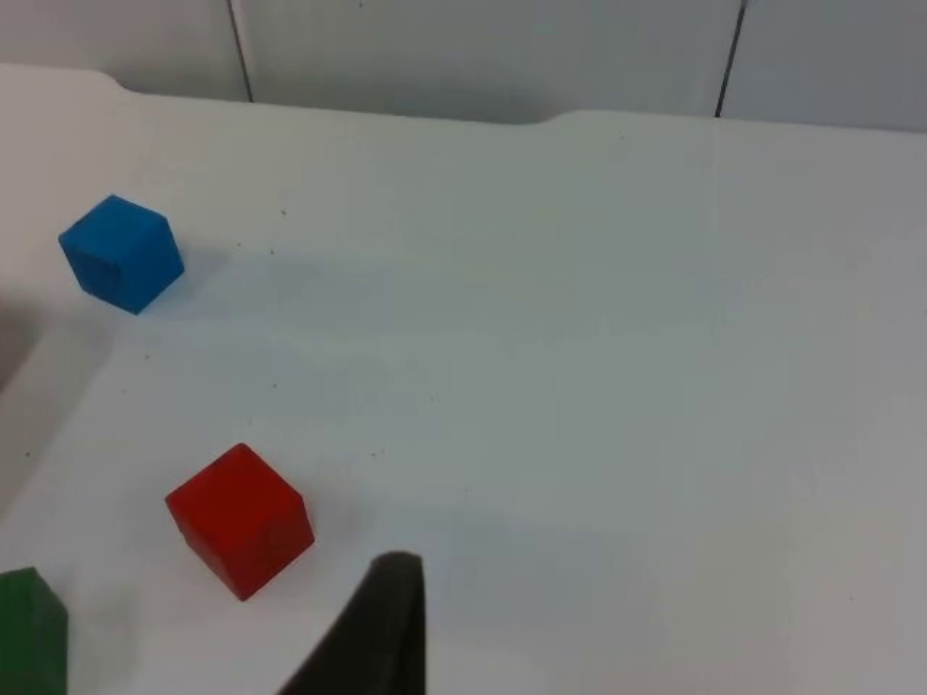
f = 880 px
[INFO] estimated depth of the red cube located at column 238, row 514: 436 mm
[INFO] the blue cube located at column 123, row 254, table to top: 49 mm
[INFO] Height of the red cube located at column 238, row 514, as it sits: 48 mm
